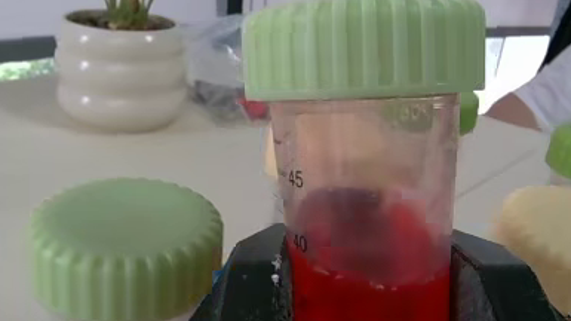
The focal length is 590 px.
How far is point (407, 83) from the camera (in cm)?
7.1
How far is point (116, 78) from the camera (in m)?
0.459
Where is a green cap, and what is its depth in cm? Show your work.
Location: (126, 250)
Endpoints: (33, 251), (221, 251)
Size in the image = 221 - 33 = 188 px
Actual size ~ 3.0 cm
Depth = focal length * actual size / size in the image = 590 * 3.0 / 188 = 9.4 cm
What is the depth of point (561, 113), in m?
0.996
